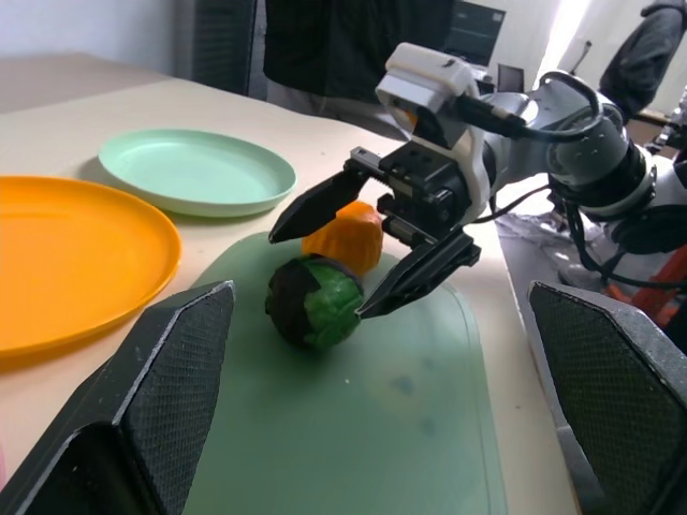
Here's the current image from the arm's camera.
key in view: No
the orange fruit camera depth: 12.4 inches
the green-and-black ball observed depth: 9.2 inches
